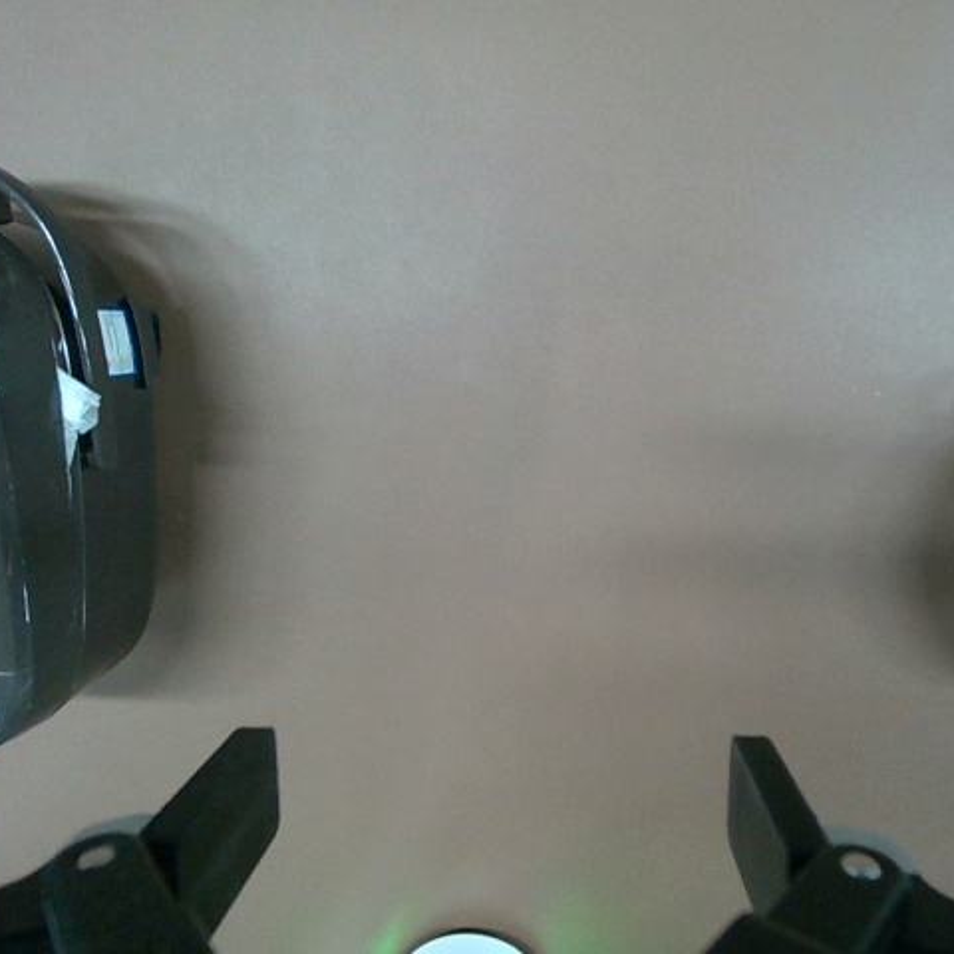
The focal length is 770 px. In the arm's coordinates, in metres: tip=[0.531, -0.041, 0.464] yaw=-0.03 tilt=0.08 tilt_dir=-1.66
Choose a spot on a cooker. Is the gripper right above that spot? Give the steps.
Cooker: at (12, 458)
Spot straight below the gripper: (542, 466)
Error right in the picture: about -0.303 m
Error up in the picture: about 0.039 m
Picture right, in the arm's axes = (cos(yaw), sin(yaw)) = (cos(-0.03), sin(-0.03)) = (1.000, -0.030)
Picture up, in the arm's axes = (-sin(yaw), cos(yaw)) = (0.030, 1.000)
Move = error right * picture right + error up * picture up = -0.303 * (1.000, -0.030) + 0.039 * (0.030, 1.000) = (-0.302, 0.048) m
Target = tip + move = (0.531, -0.041) + (-0.302, 0.048) = (0.229, 0.007) m
Distance to move = sqrt((-0.302)^2 + 0.048^2) = 0.306 m
Lined up (within 0.02 m)? 0.306 >= 0.02, so no
